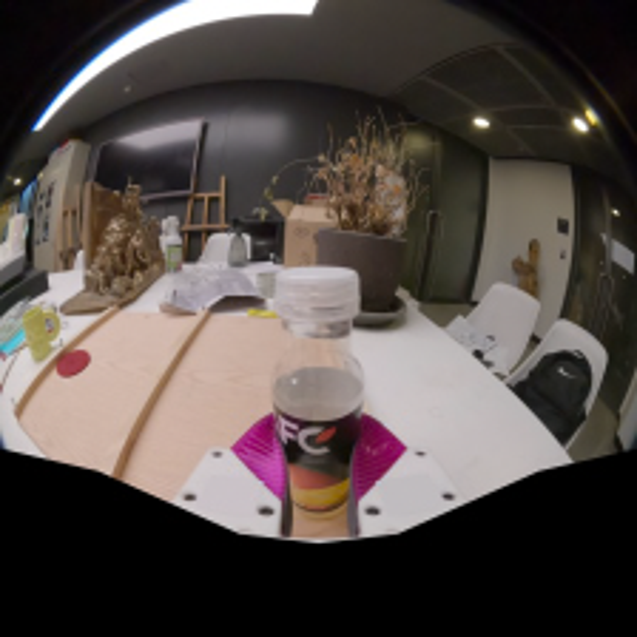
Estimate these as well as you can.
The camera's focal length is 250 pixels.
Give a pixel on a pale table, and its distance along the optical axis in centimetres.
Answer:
(x=172, y=399), 26.5 centimeters
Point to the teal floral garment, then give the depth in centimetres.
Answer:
not visible
